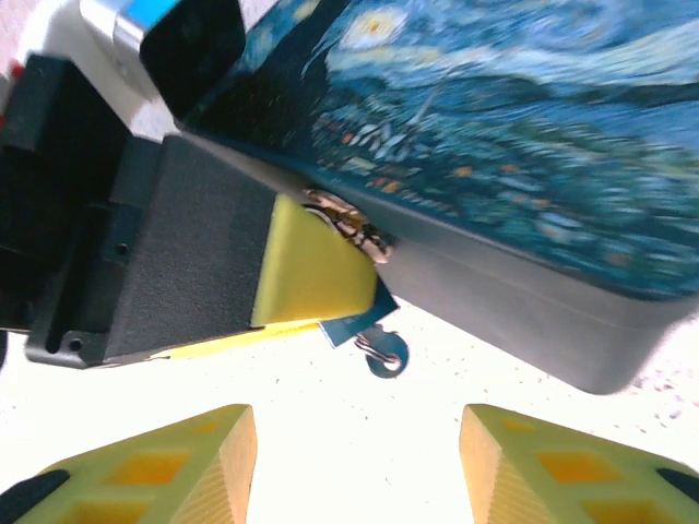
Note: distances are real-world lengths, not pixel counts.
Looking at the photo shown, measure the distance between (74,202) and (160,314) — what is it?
0.126 feet

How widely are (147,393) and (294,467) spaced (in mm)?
126

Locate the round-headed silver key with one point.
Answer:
(387, 355)

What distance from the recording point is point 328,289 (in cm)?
11.9

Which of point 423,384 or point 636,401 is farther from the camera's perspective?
point 423,384

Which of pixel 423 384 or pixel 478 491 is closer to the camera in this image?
pixel 478 491

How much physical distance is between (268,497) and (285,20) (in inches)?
9.53

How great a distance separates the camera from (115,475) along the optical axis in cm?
6.6

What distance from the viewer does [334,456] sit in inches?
9.04

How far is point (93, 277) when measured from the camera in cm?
11.3

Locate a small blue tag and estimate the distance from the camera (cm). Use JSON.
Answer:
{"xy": [347, 328], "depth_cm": 12.8}

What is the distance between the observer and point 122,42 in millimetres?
117

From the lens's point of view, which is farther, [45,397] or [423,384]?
[45,397]

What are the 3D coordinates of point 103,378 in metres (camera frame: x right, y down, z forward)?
(-0.187, 0.084, 0.319)

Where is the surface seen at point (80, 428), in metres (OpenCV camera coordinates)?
(-0.206, 0.123, 0.322)

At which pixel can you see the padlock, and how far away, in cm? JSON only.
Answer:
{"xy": [347, 228], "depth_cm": 12.7}

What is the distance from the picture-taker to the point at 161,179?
109mm

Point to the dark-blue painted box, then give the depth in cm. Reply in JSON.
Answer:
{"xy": [513, 142], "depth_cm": 10.1}

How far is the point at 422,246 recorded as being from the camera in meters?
0.121

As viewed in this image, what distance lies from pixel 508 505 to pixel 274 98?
0.130m

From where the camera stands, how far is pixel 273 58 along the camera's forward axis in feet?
0.499
